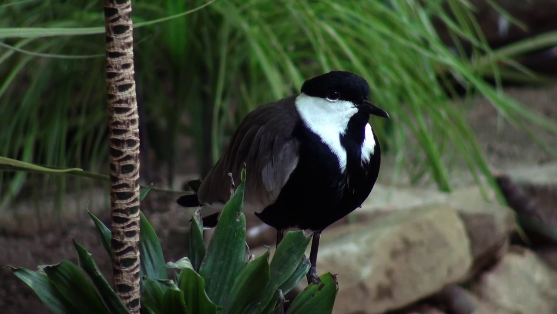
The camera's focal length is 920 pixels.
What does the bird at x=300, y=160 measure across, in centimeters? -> Approximately 12.8 centimeters.
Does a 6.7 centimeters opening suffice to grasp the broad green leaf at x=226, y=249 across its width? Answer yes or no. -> Yes.
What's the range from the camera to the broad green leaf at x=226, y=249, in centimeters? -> Approximately 86.0 centimeters.
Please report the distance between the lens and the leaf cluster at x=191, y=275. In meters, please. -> Approximately 0.819 meters.
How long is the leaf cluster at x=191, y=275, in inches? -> Approximately 11.4 inches.
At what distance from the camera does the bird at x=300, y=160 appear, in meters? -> Approximately 0.846 meters.
